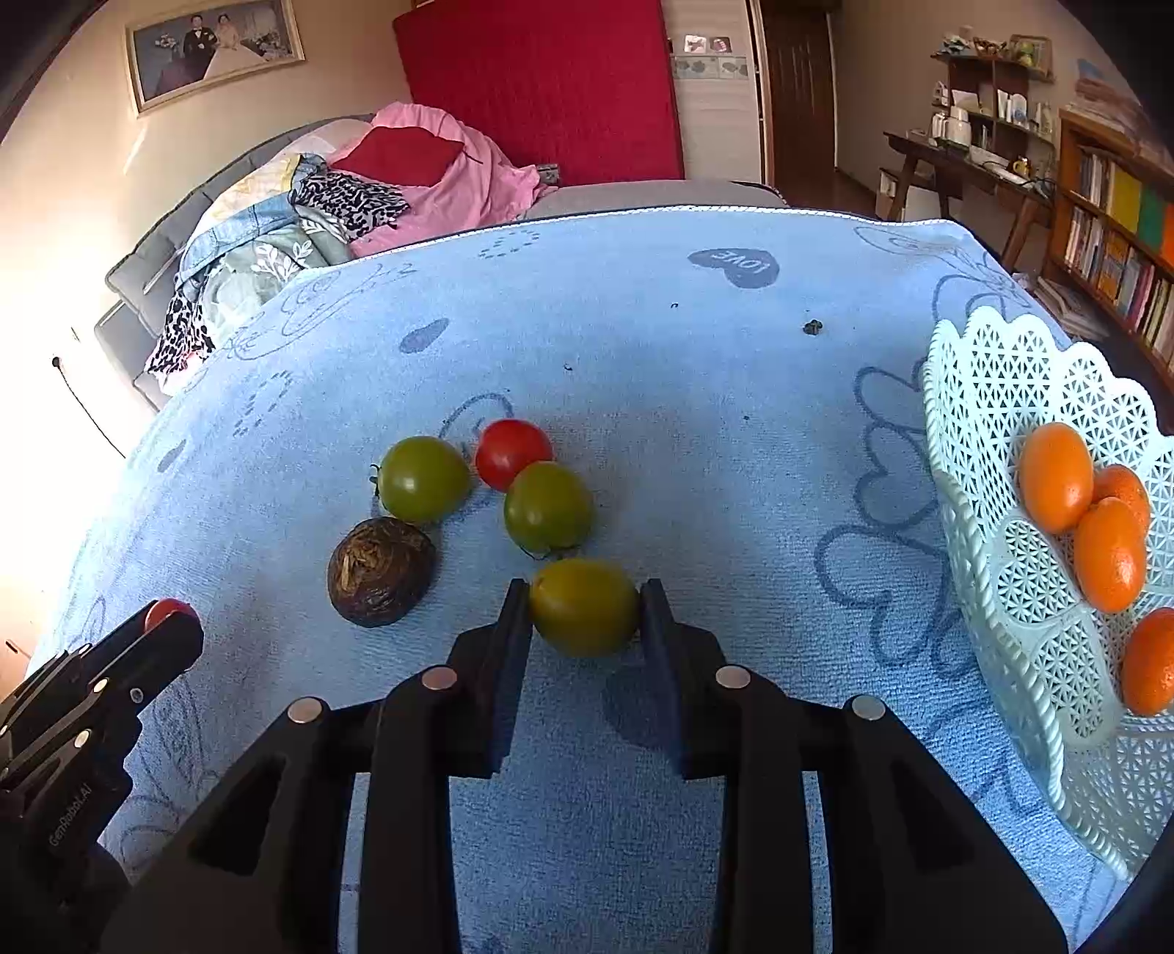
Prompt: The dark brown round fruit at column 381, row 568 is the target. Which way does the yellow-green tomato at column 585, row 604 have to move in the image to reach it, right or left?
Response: Left.

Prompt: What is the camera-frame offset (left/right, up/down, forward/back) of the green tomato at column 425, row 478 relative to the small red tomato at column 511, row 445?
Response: 29 mm left; 12 mm down; 10 mm back.

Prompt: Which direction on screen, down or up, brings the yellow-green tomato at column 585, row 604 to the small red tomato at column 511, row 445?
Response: Up.

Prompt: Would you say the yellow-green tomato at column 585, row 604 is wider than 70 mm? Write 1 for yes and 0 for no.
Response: 0

